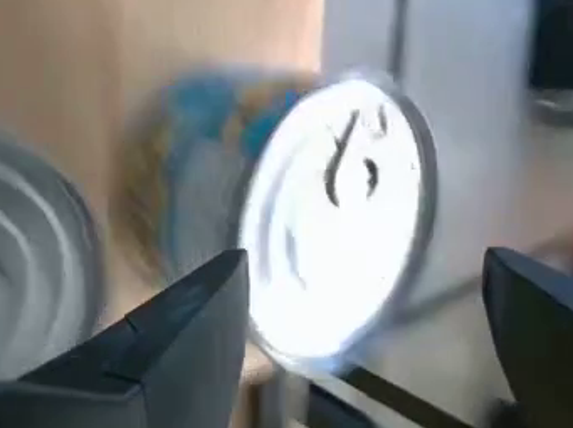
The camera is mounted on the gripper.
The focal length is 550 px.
Would you say the silver-lidded tin located at column 338, row 217 is less than 20 millimetres from the gripper's fingertips? (yes/no) no
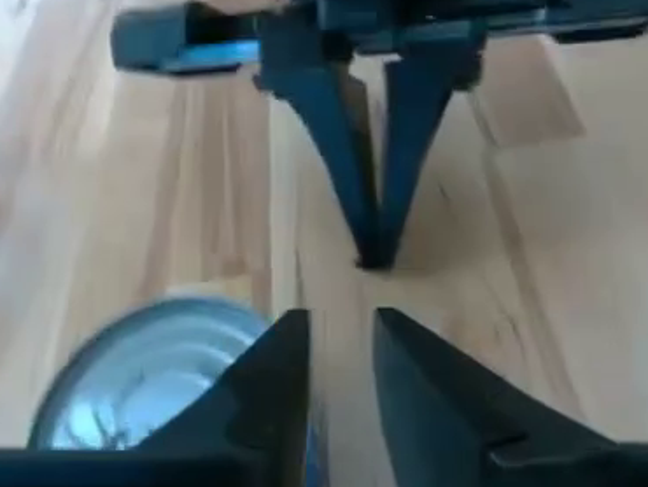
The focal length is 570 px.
Would you say the silver-lidded tin located at column 144, row 381 is less than 200 millimetres from the gripper's fingertips? (yes/no) yes
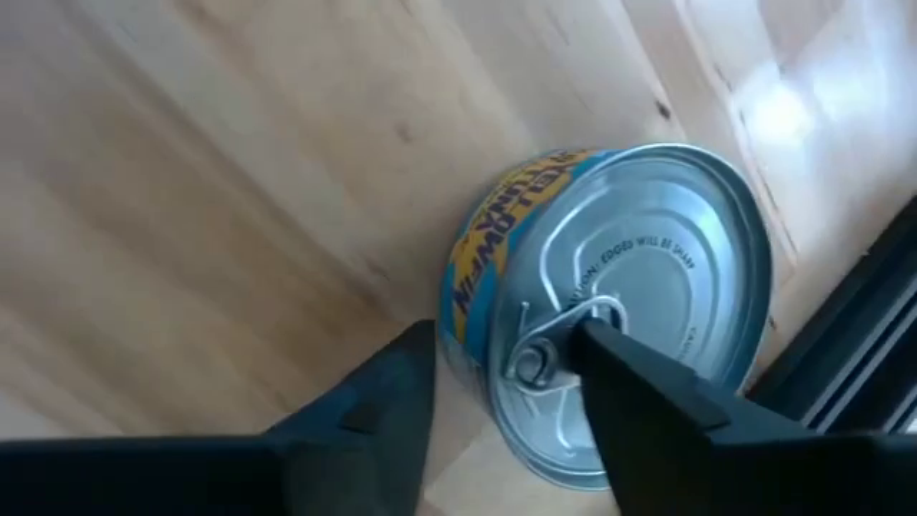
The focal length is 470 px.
Would you say the yellow-and-blue label located at column 492, row 235 is less than 10 millimetres from the gripper's fingertips? (yes/no) no
